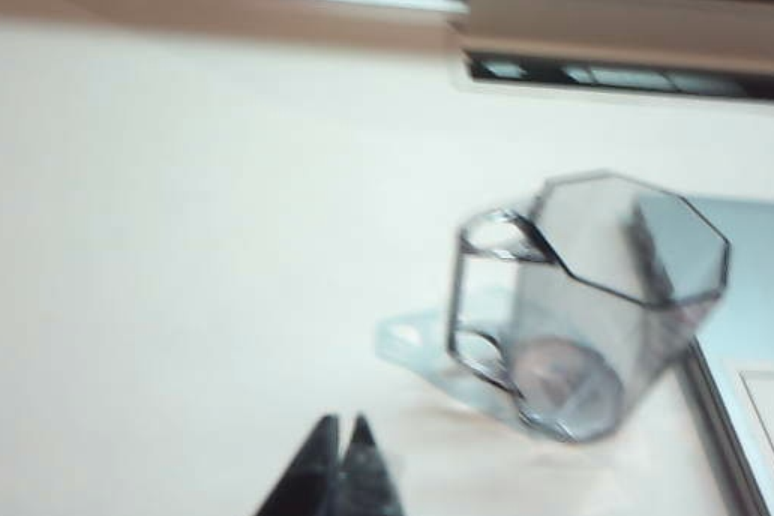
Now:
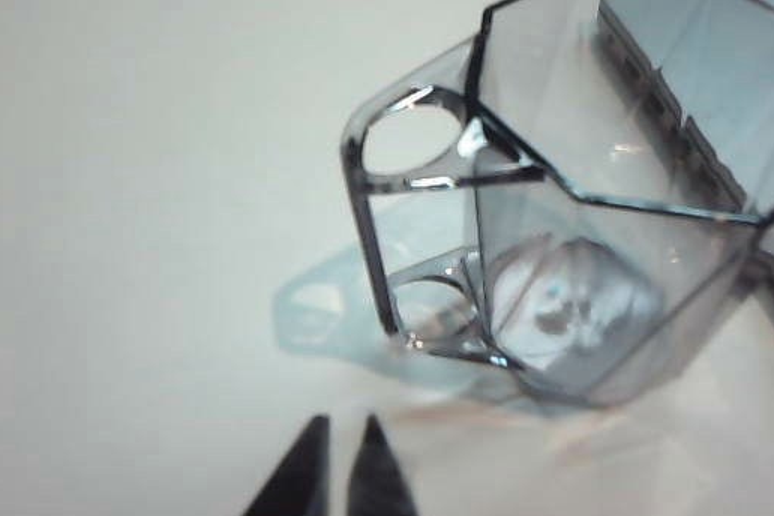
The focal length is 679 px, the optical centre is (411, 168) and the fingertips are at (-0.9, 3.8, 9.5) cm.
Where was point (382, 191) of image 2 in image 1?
[474, 256]
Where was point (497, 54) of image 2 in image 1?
[552, 208]
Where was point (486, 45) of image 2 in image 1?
[547, 202]
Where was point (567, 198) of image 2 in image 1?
[563, 274]
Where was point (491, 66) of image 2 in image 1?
[547, 212]
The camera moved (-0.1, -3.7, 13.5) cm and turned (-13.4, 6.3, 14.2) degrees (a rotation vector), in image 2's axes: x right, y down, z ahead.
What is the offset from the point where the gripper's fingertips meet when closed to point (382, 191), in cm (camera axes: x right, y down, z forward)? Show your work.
Same point in image 1: (474, 256)
Lens distortion: small
Without the rotation = (474, 256) rotated by (13.4, -6.3, -14.2) degrees = (399, 89)
Parallax in y = 89 - 191 = -102 px
Pixels from centre = 89 - 168 = -79 px
Depth = (focal length * move down - pixels from centre * move ahead) / parallax = (679 * (-3.7) - (-79) * 13.5) / (-102) = (-2512.3 - (-1066.5)) / (-102) = -1445.8 / (-102) = 14.2 cm
Right of the camera = (x - centre x) * depth / focal length = (382 - 411) * 14.2 / 679 = -0.6 cm
Down from the camera = (y - centre y) * depth / focal length = (191 - 168) * 14.2 / 679 = 0.5 cm
Offset = (right, down, depth) - fingertips = (-0.6, 0.5, 14.2) - (-0.9, 3.8, 9.5) = (0.3, -3.3, 4.7) cm
Would closing now pinch that exact spot? no
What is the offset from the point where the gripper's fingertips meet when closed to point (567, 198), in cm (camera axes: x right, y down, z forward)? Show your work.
Same point in image 1: (563, 274)
Lens distortion: small
Without the rotation = (563, 274) rotated by (13.4, -6.3, -14.2) degrees = (488, 85)
Parallax in y = 85 - 198 = -113 px
Pixels from centre = 85 - 168 = -83 px
Depth = (focal length * move down - pixels from centre * move ahead) / parallax = (679 * (-3.7) - (-83) * 13.5) / (-113) = (-2512.3 - (-1120.5)) / (-113) = -1391.8 / (-113) = 12.3 cm
Right of the camera = (x - centre x) * depth / focal length = (567 - 411) * 12.3 / 679 = 2.8 cm
Down from the camera = (y - centre y) * depth / focal length = (198 - 168) * 12.3 / 679 = 0.5 cm
Offset = (right, down, depth) - fingertips = (2.8, 0.5, 12.3) - (-0.9, 3.8, 9.5) = (3.7, -3.3, 2.8) cm
Would closing now pinch that exact spot? no
